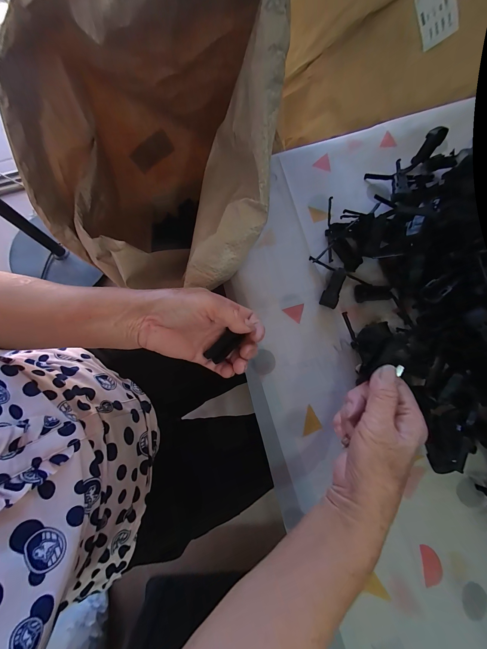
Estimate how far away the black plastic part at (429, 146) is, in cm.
32.9
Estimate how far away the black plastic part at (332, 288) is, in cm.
31.3
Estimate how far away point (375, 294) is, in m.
0.31
